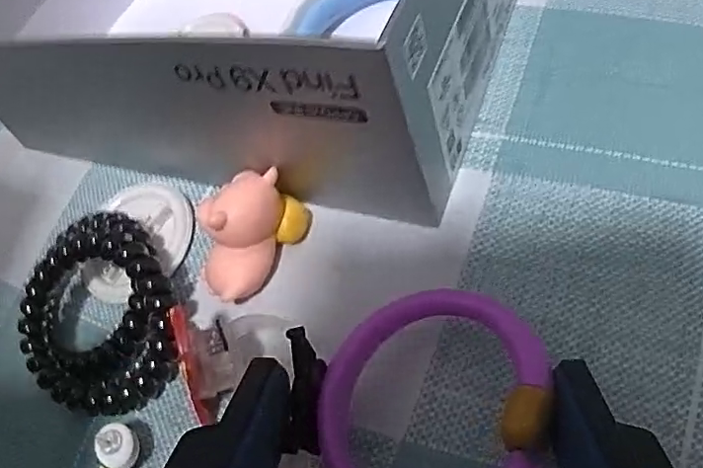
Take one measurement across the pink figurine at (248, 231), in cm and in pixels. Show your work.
Actual size ≈ 3.0 cm
Edges: (204, 266), (293, 197)
Apparent size = √((293 - 204)² + (266 - 197)²) = 113 px
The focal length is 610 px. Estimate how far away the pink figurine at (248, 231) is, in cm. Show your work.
Depth = focal length · actual size / apparent size = 610 · 3.0 / 113 = 16.2 cm
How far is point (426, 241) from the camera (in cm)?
15.7
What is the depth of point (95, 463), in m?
0.14
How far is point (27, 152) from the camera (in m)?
0.21
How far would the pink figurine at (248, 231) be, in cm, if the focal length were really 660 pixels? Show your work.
Depth = focal length · actual size / apparent size = 660 · 3.0 / 113 = 17.5 cm
